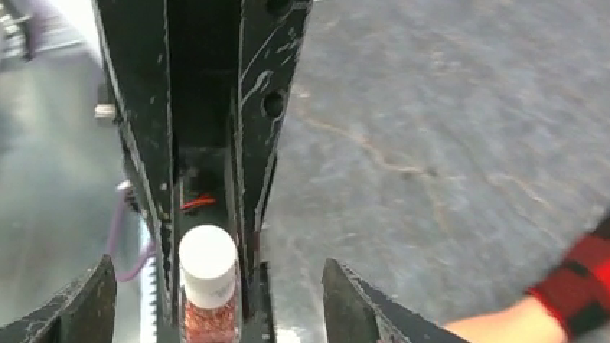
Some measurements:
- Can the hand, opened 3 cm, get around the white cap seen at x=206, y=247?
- Yes
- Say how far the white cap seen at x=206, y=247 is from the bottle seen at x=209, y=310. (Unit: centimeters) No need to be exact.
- 3 cm
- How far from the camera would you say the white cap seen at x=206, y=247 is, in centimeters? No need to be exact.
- 16 cm
